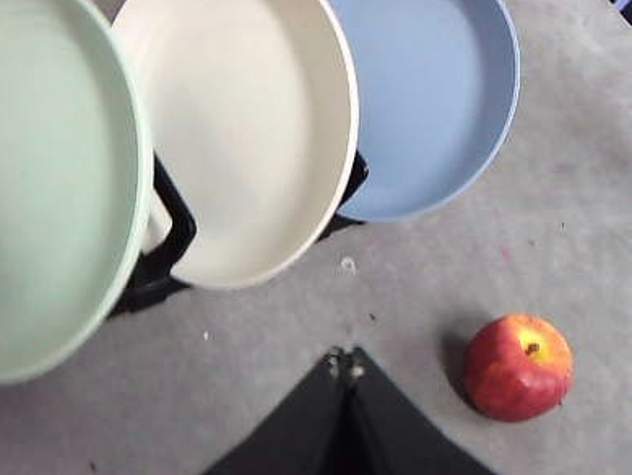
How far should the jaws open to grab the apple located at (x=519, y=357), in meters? Maybe 0.07 meters.
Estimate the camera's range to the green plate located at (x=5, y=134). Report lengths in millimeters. It's 388 millimeters away.
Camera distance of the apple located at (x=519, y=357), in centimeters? Depth: 50 centimeters.
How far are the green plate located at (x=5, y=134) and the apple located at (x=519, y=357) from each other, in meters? Close to 0.35 meters.
